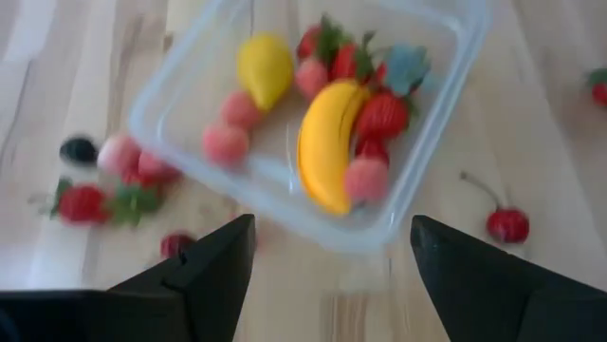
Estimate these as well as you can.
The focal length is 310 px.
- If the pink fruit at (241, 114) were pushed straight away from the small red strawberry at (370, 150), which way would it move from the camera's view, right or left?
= left
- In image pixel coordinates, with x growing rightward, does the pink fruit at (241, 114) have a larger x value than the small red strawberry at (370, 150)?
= no
